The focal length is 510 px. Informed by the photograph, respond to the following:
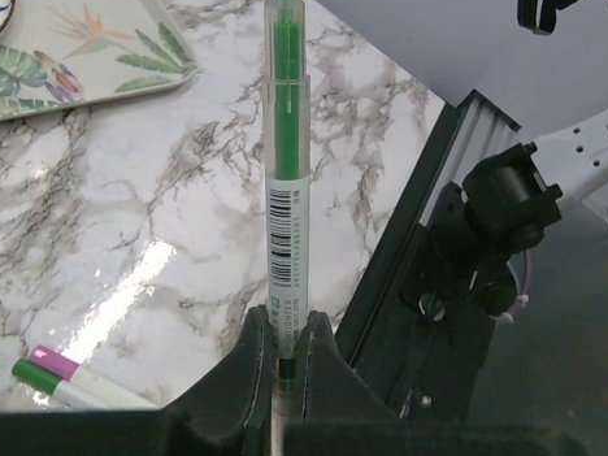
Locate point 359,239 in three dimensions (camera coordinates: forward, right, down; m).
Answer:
(0.526, 0.057, 0.012)

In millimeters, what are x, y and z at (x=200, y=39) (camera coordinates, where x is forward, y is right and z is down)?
(574, -114, -207)

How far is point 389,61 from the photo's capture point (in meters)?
0.715

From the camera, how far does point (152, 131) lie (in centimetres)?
48.2

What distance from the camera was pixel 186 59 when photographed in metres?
0.535

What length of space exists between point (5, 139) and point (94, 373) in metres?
0.208

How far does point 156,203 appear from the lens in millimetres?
446

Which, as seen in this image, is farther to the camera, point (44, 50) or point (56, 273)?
point (44, 50)

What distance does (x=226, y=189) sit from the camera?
1.593 feet

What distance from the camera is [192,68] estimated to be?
20.89 inches

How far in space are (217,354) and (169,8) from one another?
1.290 feet

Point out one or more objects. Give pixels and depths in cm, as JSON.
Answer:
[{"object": "barcode-labelled pen", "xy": [286, 220], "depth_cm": 11.3}]

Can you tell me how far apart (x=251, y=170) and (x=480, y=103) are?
0.425m

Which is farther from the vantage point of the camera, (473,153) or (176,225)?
(473,153)

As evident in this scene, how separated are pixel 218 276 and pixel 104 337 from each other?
106 millimetres

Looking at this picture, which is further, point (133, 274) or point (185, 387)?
point (133, 274)

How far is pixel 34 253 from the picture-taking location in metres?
0.379

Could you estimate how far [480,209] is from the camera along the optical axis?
1.556 ft
